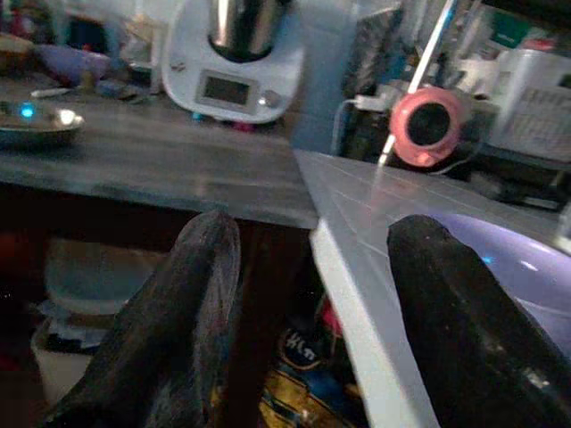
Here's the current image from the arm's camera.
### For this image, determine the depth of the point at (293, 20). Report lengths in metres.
About 0.741 metres

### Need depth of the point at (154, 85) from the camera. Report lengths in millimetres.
About 856 millimetres

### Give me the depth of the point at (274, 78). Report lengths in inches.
About 28.7 inches

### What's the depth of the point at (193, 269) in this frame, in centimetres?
About 6.8 centimetres

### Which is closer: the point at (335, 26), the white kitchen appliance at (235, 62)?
The white kitchen appliance at (235, 62)

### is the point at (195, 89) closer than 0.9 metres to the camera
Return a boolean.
True

